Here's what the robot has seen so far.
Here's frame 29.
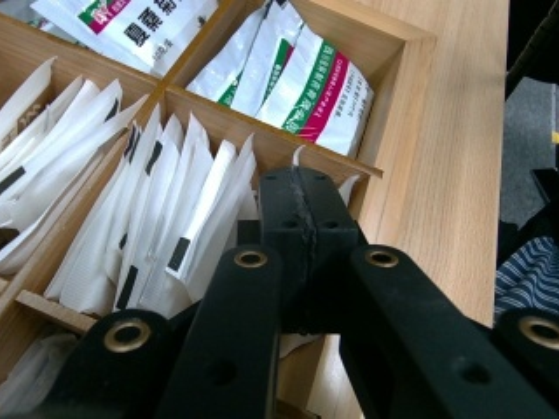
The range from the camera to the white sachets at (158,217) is 9.5 cm.
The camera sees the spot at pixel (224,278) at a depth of 7.0 cm.
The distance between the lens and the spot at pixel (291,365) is 8.3 cm.
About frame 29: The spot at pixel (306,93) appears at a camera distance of 14.0 cm.
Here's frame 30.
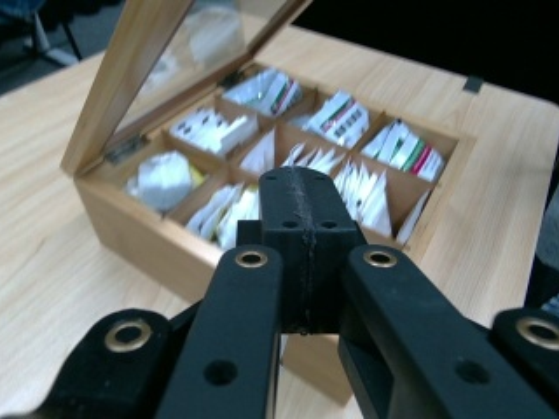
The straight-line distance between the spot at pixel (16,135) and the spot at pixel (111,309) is 26.1 cm.
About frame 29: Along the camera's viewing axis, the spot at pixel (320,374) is 8.0 cm out.
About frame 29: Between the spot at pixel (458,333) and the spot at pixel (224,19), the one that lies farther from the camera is the spot at pixel (224,19).
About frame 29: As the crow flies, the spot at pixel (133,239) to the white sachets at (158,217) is 0.9 cm.
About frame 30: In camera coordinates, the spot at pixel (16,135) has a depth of 39.9 cm.
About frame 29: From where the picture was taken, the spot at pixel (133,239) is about 8.9 cm away.
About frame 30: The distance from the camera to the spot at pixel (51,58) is 176.9 cm.
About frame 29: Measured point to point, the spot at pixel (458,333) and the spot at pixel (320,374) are 3.2 cm apart.
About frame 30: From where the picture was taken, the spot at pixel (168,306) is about 27.5 cm away.
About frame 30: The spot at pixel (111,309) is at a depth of 26.9 cm.
